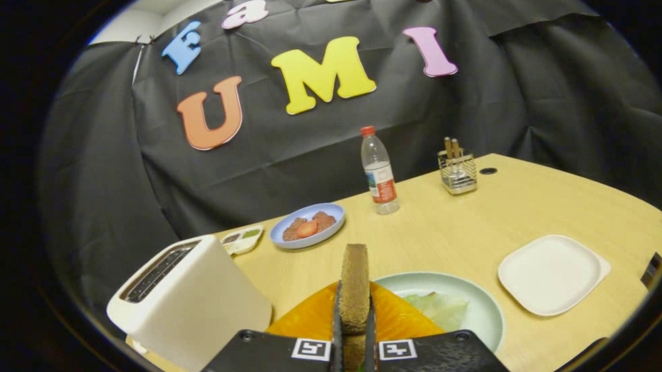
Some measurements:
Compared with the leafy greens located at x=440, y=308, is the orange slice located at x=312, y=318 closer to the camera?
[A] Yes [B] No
A
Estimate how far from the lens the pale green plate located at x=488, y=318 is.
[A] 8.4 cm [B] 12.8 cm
B
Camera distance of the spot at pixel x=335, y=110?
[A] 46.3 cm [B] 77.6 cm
B
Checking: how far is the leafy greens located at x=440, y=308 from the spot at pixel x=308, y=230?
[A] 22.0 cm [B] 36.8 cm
B
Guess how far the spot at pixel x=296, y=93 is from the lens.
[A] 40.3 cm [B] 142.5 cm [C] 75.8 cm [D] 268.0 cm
C
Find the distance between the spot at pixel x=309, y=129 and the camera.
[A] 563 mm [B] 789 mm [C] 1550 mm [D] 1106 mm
B
